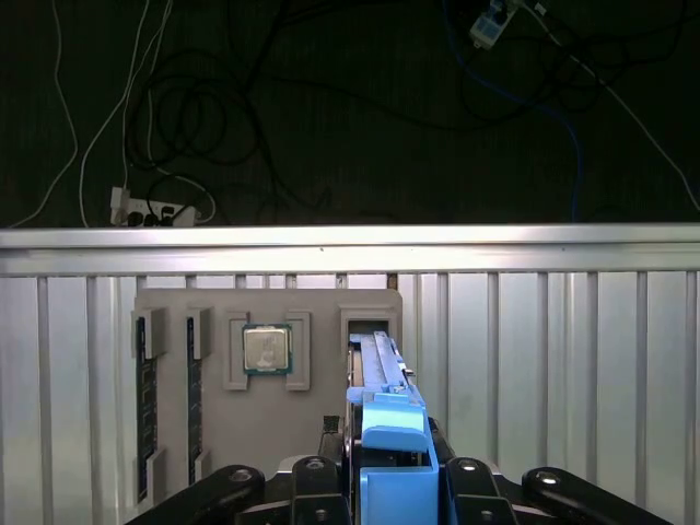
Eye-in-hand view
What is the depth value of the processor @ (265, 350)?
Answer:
approx. 12.7 inches
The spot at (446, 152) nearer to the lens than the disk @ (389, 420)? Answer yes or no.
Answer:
no
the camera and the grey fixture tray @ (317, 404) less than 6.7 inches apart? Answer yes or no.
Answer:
no
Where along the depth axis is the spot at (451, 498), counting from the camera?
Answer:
approx. 3.9 inches
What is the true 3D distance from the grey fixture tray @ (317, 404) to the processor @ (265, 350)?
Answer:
approx. 2.3 inches
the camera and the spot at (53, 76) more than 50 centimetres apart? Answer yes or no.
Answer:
yes
